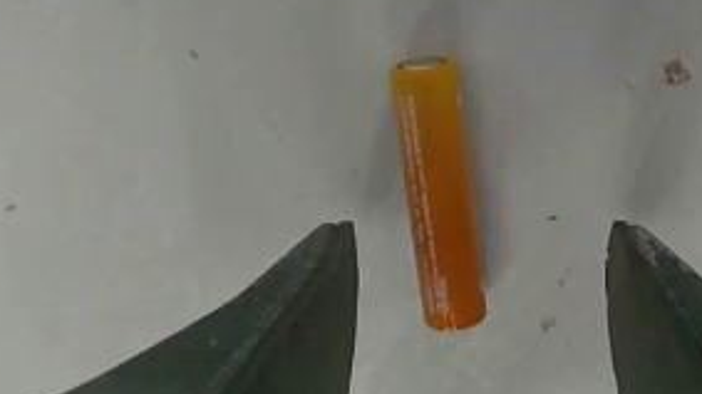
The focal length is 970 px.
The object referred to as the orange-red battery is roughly 4 cm long.
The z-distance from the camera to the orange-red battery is 15 cm.
